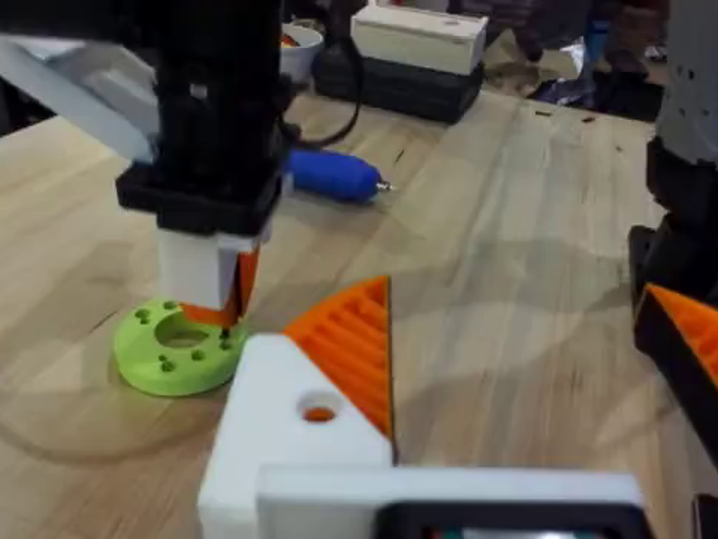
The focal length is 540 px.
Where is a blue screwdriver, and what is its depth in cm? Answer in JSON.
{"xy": [334, 174], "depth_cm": 55.3}
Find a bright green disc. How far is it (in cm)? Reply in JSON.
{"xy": [177, 360], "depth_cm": 34.9}
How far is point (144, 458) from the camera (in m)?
0.31
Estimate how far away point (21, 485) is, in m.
0.29
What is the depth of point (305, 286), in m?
0.46
